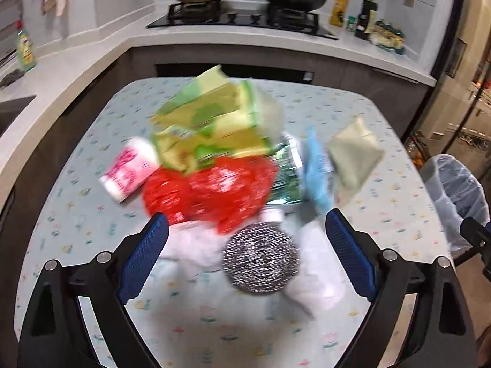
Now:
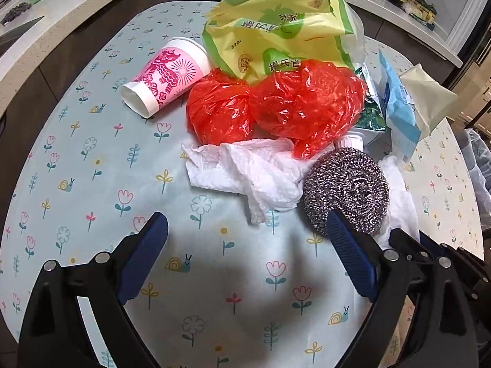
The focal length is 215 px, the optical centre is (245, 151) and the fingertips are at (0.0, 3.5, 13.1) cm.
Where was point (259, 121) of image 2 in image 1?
[191, 207]
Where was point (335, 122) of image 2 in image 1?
[244, 205]
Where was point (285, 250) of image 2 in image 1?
[214, 299]
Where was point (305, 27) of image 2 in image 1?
[218, 128]
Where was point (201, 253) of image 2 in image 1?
[156, 298]
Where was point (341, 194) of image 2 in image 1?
[246, 261]
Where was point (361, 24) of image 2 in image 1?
[279, 106]
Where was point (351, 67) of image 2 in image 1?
[270, 148]
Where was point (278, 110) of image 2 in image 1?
[200, 201]
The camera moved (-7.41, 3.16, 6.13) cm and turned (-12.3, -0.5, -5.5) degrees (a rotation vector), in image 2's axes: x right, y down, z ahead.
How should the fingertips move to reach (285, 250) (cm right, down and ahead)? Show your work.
Same point in image 1: (214, 299)
Lens distortion: too large to triangulate
Depth ≈ 15.3 cm
Right of the camera ≈ 3.1 cm
Down from the camera ≈ 7.7 cm
Offset = (right, down, depth) − fingertips = (3.1, 7.7, 15.3) − (0.0, 3.5, 13.1) = (3.1, 4.2, 2.2) cm
If I closed now, would that point be between the fingertips? no
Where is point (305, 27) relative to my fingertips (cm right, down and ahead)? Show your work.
Same point in image 1: (218, 128)
Lens distortion: too large to triangulate
Depth ≈ 15.5 cm
Right of the camera ≈ 5.0 cm
Down from the camera ≈ -10.5 cm
Offset = (right, down, depth) − fingertips = (5.0, -10.5, 15.5) − (0.0, 3.5, 13.1) = (5.0, -14.0, 2.4) cm
If I closed now, would that point be between the fingertips? no
